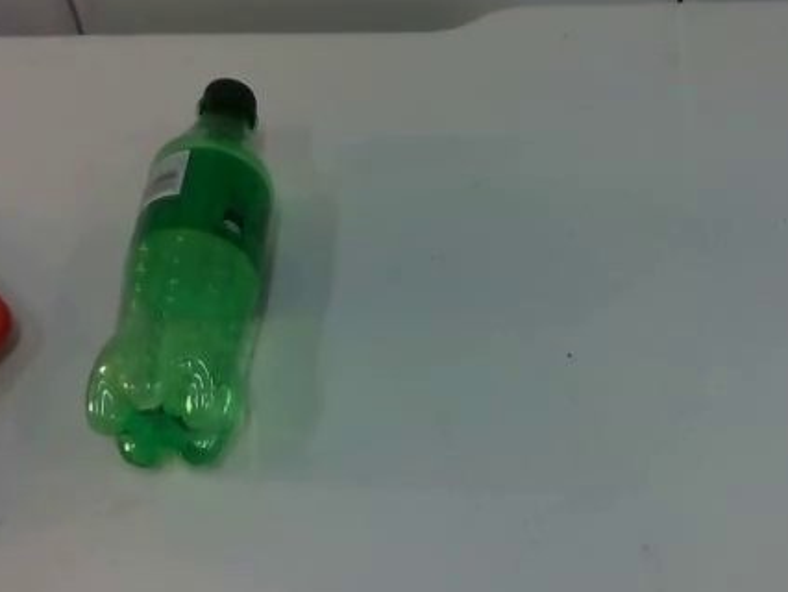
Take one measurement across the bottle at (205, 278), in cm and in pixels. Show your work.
Actual span: about 6.0 cm
Opposite edges: (129, 256), (260, 294)
Span in pixels = sqrt((260 - 129)^2 + (294 - 256)^2) = 136 px
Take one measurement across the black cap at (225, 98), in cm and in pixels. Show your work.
Actual span: about 2.8 cm
Opposite edges: (204, 92), (255, 107)
Span in pixels = sqrt((255 - 204)^2 + (107 - 92)^2) = 53 px
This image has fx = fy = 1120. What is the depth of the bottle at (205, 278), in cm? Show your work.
Distance from the camera = focal length * actual span / span in pixels = 1120 * 6.0 / 136 = 49.4 cm
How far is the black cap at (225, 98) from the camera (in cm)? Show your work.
Distance from the camera = focal length * actual span / span in pixels = 1120 * 2.8 / 53 = 59.2 cm
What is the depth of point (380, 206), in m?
0.603
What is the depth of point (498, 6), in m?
0.728
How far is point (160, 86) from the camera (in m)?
0.684
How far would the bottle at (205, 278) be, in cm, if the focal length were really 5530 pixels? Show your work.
Distance from the camera = focal length * actual span / span in pixels = 5530 * 6.0 / 136 = 244.0 cm
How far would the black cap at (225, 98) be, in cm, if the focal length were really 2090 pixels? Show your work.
Distance from the camera = focal length * actual span / span in pixels = 2090 * 2.8 / 53 = 110.4 cm
